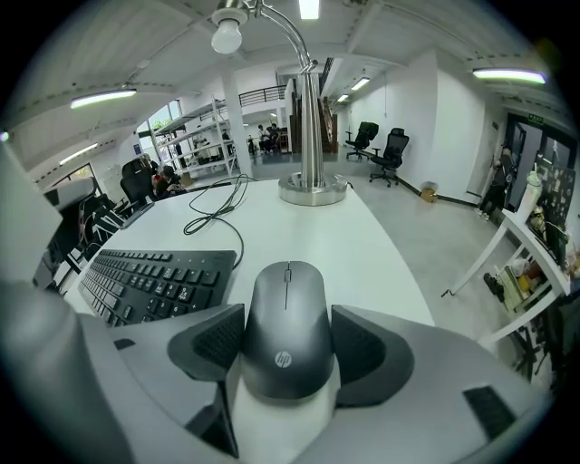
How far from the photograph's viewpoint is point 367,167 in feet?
9.203

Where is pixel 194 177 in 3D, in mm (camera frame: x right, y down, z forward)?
(-2917, -1939, 3640)

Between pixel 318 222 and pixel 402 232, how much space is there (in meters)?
1.803

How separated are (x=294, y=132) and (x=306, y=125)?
5108 mm

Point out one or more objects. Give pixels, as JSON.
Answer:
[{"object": "mouse", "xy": [285, 340]}, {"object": "keyboard", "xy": [149, 281]}]

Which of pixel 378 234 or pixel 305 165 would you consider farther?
pixel 305 165

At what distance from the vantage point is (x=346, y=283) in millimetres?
139

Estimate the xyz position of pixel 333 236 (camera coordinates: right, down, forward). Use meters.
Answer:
(0.066, -0.002, 0.193)

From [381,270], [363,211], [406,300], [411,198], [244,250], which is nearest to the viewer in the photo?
[406,300]

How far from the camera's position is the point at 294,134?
13.280 ft

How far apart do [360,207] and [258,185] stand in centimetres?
27.4

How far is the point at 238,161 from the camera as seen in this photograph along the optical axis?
2.910 meters

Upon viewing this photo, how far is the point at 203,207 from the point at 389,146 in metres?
3.624

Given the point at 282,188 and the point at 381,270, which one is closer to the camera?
the point at 381,270

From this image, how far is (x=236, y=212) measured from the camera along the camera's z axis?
0.882 feet

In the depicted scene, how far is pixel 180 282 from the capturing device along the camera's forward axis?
12.6 centimetres

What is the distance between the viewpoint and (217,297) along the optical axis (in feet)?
0.393

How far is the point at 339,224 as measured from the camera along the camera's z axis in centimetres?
21.4
